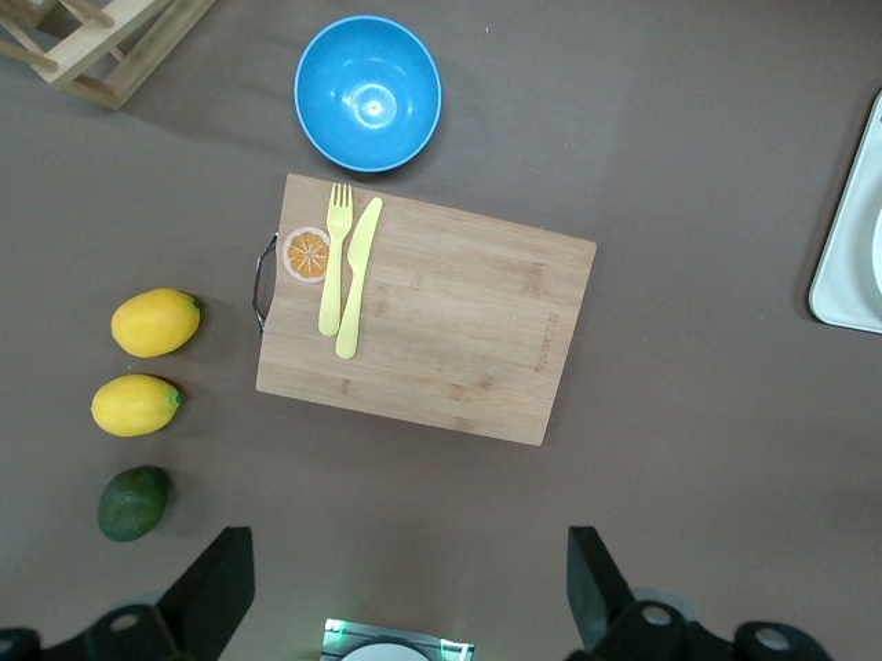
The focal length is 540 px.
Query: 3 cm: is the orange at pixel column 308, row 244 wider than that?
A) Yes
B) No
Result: A) Yes
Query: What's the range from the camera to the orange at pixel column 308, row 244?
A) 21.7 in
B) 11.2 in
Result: A) 21.7 in
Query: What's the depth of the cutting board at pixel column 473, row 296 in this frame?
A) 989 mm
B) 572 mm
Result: B) 572 mm
